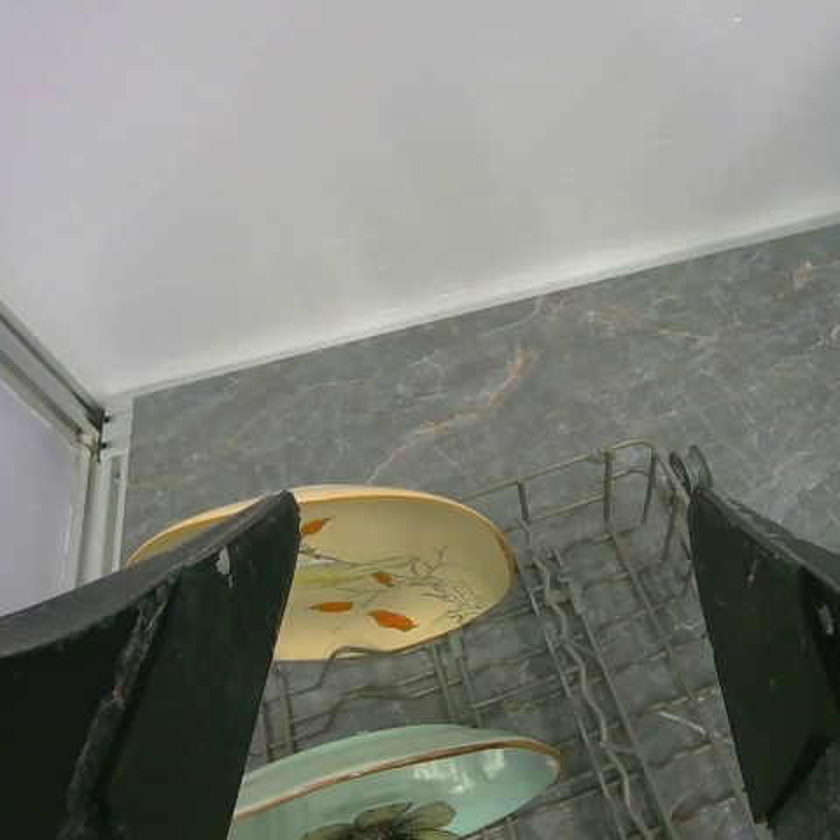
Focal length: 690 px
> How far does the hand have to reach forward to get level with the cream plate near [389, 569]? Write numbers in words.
eleven centimetres
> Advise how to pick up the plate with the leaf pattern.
Grip it gently but firmly by the rim and lift it clear of the rack wires.
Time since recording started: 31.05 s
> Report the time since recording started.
31.05 s
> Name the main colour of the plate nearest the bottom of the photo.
Pale green
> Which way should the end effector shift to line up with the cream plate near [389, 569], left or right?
left
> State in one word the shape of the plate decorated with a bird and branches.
Round
